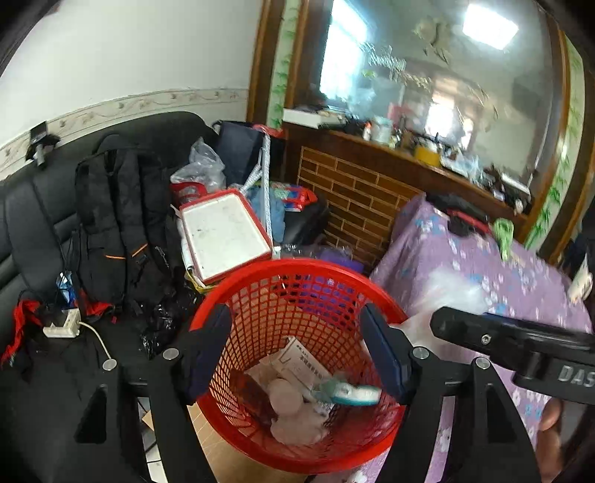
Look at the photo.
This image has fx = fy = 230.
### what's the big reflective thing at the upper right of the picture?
it's a large mirror in a wooden frame.

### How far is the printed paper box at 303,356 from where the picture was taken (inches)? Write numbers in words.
Ten inches.

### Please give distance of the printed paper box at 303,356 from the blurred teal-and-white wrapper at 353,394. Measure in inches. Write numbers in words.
Three inches.

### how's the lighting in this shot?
fairly bright indoors, with bright glare at the top

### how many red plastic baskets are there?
there is one red plastic basket.

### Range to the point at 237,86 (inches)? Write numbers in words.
Forty-six inches.

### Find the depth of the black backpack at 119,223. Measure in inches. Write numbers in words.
Nineteen inches.

